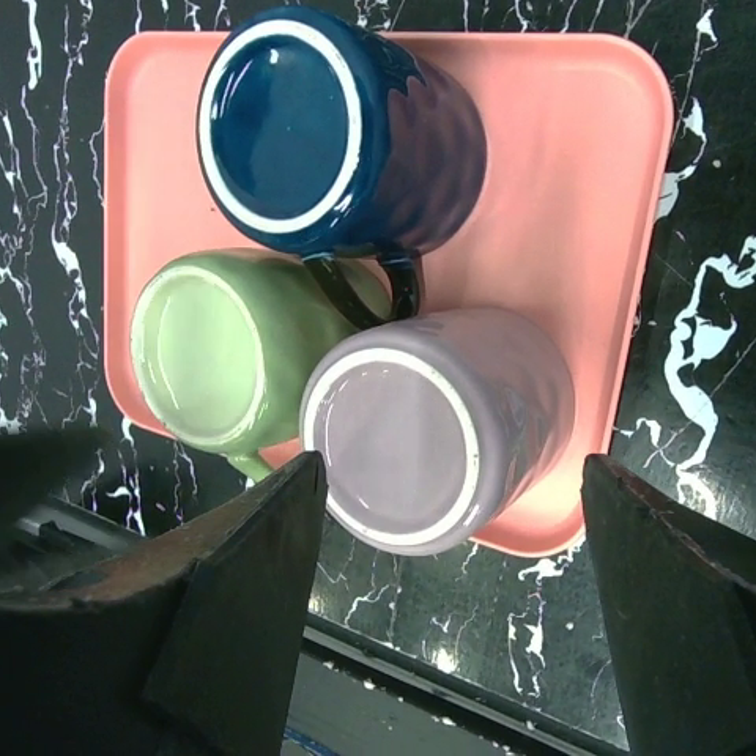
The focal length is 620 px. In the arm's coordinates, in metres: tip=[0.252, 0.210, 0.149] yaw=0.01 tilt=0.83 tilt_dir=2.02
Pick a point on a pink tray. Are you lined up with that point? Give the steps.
Pink tray: pixel (574, 106)
Where the gripper would land if lowered vertically: (587, 390)
Error right in the image ≈ -0.006 m
Error up in the image ≈ 0.117 m
Image right, in the arm's axes = (cos(yaw), sin(yaw)) = (cos(0.01), sin(0.01)) = (1.000, 0.010)
Image up, in the arm's axes = (-sin(yaw), cos(yaw)) = (-0.010, 1.000)
Move = error right × image right + error up × image up = -0.006 × (1.000, 0.010) + 0.117 × (-0.010, 1.000) = (-0.007, 0.117) m
Target = tip + move = (0.252, 0.210) + (-0.007, 0.117) = (0.245, 0.327) m
Length of the move = √((-0.007)² + 0.117²) = 0.117 m
Lined up (within 0.02 m)? 0.117 ≥ 0.02, so no
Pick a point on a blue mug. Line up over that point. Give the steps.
Blue mug: pixel (344, 145)
Where the gripper would land if lowered vertically: (587, 390)
Error right in the image ≈ -0.060 m
Error up in the image ≈ 0.090 m
Image right, in the arm's axes = (cos(yaw), sin(yaw)) = (cos(0.01), sin(0.01)) = (1.000, 0.010)
Image up, in the arm's axes = (-sin(yaw), cos(yaw)) = (-0.010, 1.000)
Move = error right × image right + error up × image up = -0.060 × (1.000, 0.010) + 0.090 × (-0.010, 1.000) = (-0.061, 0.089) m
Target = tip + move = (0.252, 0.210) + (-0.061, 0.089) = (0.191, 0.299) m
Length of the move = √((-0.061)² + 0.089²) = 0.108 m
Lined up before the move (within 0.02 m)? 0.108 ≥ 0.02, so no
